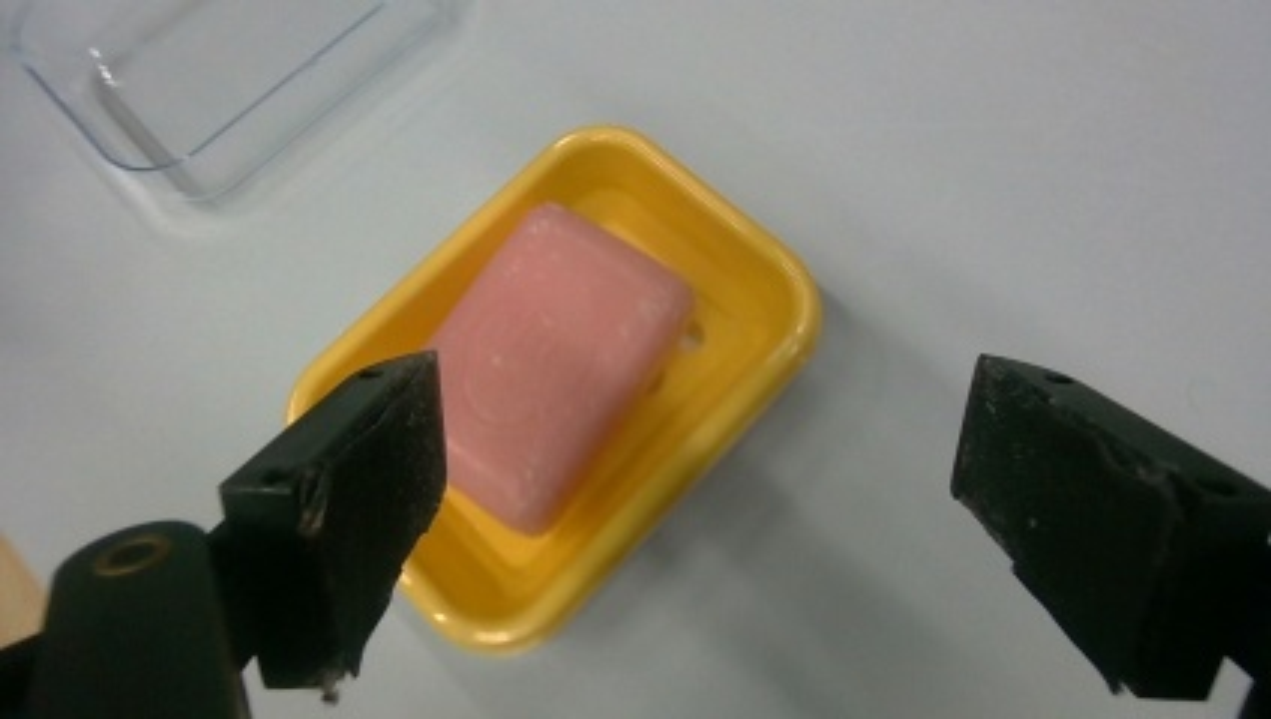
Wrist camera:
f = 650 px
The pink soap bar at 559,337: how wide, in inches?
2.0 inches

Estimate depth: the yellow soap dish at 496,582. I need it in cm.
17.1 centimeters

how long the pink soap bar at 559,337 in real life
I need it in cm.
7.6 centimeters

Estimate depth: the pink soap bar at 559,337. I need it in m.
0.165 meters

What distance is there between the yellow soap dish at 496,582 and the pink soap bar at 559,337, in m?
0.067 meters

